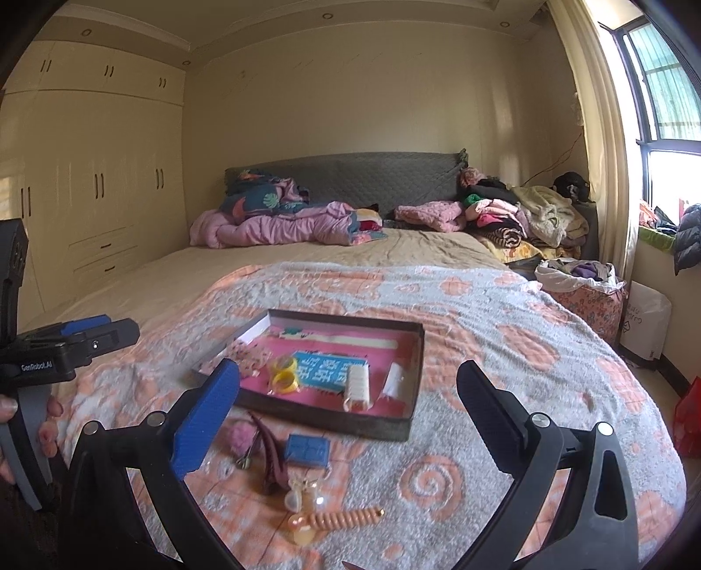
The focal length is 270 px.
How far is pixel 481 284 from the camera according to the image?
705mm

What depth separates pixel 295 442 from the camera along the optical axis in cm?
23.5

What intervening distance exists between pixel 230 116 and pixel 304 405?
2.940m

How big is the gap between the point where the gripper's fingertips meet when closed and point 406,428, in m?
0.168

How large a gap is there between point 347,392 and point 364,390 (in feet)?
0.066

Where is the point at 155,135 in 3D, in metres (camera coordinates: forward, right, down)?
(1.921, -2.004, -1.588)

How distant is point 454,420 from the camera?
267 millimetres

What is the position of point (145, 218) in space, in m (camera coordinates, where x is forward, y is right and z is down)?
(2.039, -1.999, -0.684)

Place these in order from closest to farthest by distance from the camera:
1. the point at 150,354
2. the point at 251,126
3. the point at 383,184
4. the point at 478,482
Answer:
the point at 478,482 < the point at 150,354 < the point at 383,184 < the point at 251,126

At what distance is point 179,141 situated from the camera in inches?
90.28

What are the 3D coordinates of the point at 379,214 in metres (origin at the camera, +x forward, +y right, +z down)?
(2.057, 0.247, -0.579)

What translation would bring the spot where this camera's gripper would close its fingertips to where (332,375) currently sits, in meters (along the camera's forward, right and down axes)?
(0.238, -0.024, 0.088)

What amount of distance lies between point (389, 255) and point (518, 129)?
2031mm

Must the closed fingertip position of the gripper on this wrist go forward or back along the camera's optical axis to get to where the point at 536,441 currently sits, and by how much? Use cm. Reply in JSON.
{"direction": "back", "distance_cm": 7.5}

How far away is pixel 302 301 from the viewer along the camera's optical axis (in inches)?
25.57

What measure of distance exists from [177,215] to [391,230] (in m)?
2.356

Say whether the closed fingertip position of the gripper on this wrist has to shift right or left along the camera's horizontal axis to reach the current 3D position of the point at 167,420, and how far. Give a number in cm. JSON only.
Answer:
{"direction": "left", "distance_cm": 5.8}

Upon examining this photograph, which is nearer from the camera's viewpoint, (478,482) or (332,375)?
(478,482)

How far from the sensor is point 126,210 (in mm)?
1779

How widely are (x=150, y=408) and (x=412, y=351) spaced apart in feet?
1.362

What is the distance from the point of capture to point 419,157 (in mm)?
1973

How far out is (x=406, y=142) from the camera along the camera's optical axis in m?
2.055

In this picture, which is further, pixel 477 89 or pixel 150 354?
pixel 477 89

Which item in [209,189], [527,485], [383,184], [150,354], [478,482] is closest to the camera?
[527,485]

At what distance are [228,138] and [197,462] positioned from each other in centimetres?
296.5

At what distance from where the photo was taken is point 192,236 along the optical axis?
1.629m

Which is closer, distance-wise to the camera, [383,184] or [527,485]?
[527,485]
